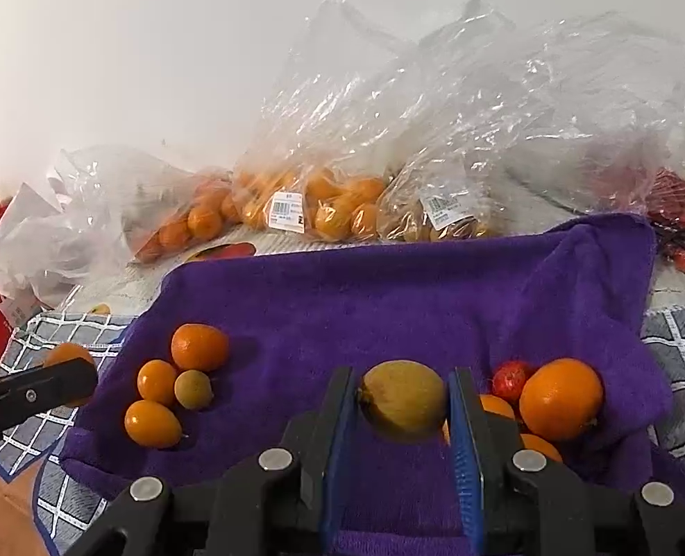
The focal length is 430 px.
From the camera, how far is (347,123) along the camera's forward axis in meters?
0.381

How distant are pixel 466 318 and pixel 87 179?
0.359 metres

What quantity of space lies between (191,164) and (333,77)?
0.891 ft

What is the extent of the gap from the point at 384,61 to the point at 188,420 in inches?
13.11

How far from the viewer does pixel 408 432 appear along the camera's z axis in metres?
0.109

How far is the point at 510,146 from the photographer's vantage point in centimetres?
27.9

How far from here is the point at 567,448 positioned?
0.179 metres

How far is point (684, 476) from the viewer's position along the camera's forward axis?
0.142 m

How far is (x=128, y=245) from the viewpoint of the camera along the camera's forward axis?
42.8 centimetres

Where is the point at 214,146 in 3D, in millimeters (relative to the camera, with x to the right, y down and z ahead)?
(-168, -166, 515)

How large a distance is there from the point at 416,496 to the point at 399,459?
0.024 meters

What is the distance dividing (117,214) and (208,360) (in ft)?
0.696

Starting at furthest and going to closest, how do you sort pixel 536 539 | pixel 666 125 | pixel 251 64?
pixel 251 64
pixel 666 125
pixel 536 539

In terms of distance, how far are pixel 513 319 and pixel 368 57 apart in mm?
256

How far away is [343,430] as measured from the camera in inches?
3.68

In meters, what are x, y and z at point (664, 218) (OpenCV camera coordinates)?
(0.247, -0.046, 0.260)

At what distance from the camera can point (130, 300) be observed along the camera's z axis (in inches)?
16.39

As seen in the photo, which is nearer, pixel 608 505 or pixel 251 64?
pixel 608 505

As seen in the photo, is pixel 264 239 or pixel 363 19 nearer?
pixel 363 19

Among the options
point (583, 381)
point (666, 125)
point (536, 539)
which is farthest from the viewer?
point (666, 125)

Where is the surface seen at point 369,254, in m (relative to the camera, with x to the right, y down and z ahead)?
(0.020, -0.017, 0.312)

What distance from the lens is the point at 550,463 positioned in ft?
0.237

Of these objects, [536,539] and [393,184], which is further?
[393,184]
